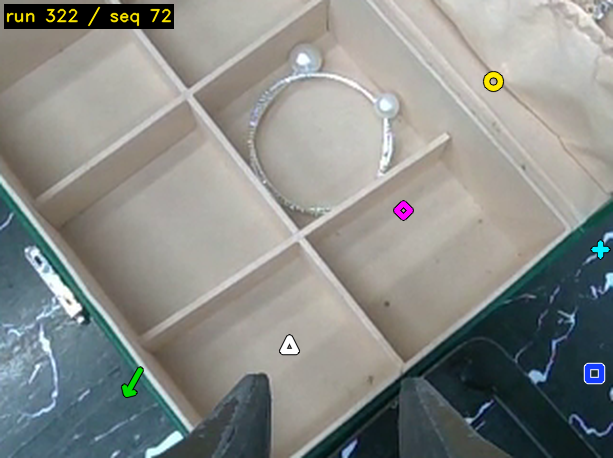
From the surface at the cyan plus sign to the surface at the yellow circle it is 10.4 centimetres.
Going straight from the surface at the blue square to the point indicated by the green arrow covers 21.4 centimetres.
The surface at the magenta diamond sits 35.0 centimetres from the camera.
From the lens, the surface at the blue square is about 33.6 centimetres away.
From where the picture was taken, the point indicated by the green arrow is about 33.4 centimetres away.
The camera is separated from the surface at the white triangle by 33.4 centimetres.
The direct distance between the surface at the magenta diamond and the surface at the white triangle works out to 8.2 centimetres.
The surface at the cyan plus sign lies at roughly 35.2 centimetres from the camera.
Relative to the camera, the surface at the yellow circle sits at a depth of 31.0 centimetres.
